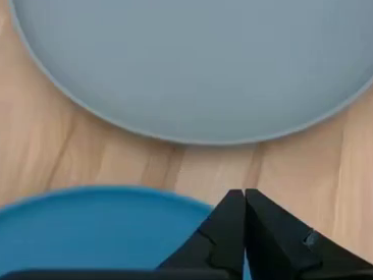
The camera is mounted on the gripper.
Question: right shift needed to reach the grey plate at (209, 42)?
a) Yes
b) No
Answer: b) No

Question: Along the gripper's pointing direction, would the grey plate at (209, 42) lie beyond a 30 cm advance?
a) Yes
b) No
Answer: b) No

